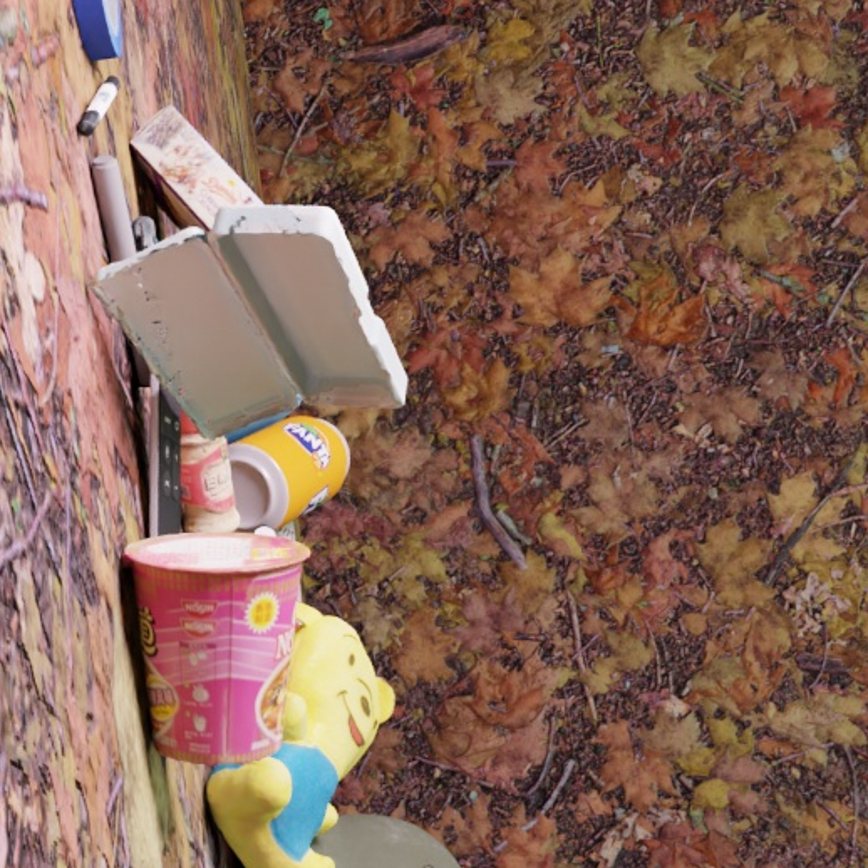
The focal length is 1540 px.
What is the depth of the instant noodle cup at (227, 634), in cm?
81.4
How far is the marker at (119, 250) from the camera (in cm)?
89.4
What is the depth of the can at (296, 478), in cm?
127.9
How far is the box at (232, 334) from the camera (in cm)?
85.9
